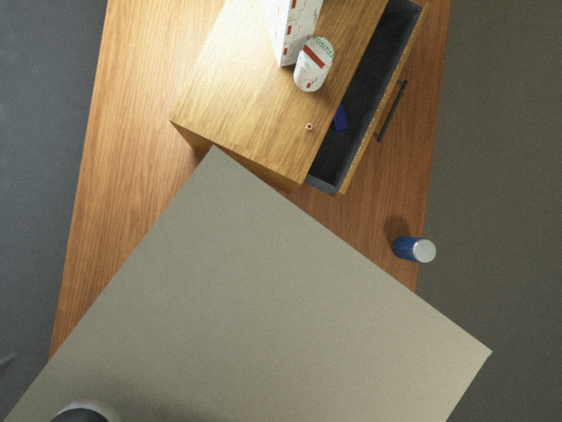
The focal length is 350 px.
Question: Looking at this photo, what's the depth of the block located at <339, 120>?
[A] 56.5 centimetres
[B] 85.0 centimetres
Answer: B

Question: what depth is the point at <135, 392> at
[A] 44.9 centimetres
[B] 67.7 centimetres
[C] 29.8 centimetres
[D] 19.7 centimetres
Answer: C

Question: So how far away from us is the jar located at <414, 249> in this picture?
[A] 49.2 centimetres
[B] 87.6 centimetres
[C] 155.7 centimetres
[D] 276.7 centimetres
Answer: B

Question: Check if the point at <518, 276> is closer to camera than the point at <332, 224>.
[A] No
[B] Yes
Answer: A

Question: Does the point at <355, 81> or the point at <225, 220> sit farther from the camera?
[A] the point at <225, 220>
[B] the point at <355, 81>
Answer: B

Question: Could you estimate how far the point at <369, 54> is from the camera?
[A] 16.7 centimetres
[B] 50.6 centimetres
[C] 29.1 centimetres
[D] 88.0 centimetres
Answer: D

